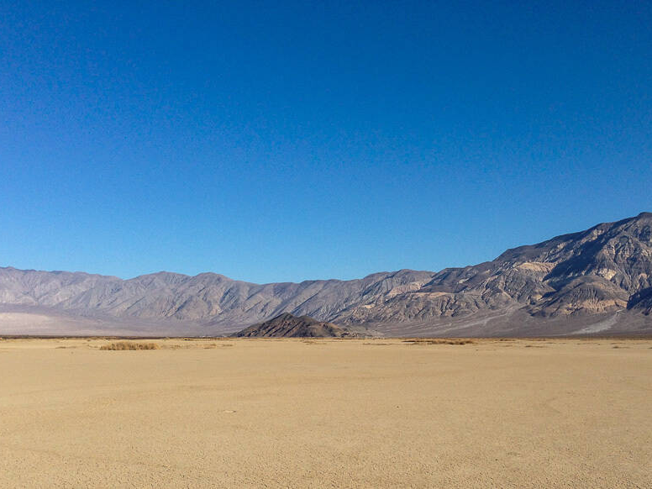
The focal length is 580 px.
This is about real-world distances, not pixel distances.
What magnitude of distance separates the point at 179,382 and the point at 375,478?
12264mm

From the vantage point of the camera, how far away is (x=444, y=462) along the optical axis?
7.62 metres

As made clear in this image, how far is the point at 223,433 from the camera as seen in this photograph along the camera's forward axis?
31.7 feet

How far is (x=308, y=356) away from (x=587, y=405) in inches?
881

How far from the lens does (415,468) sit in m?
7.33

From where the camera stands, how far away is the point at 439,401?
13.3 m

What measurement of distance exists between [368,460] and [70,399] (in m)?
9.11

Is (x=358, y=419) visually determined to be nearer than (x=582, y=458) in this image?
No

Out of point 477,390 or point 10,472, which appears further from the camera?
point 477,390

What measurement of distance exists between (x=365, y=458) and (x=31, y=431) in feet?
19.2

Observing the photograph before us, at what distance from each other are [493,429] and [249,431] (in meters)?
4.14

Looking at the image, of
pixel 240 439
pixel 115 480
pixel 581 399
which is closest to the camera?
pixel 115 480

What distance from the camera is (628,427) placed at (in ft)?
31.9

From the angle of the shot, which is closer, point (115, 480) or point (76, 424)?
point (115, 480)

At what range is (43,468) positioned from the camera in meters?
7.62

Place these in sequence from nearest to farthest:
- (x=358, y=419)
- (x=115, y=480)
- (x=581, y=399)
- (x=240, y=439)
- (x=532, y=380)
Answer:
(x=115, y=480) → (x=240, y=439) → (x=358, y=419) → (x=581, y=399) → (x=532, y=380)

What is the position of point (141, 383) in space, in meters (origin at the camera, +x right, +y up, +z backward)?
(-5.52, -4.19, -17.82)

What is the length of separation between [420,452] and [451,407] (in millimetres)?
4438

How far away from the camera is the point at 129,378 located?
19509 mm

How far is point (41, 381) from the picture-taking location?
1860 cm

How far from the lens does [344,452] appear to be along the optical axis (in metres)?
8.25

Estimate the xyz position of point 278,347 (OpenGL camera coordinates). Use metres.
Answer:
(-4.02, -8.85, -50.10)

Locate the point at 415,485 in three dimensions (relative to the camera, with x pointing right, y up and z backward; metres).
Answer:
(1.04, -2.78, -6.65)
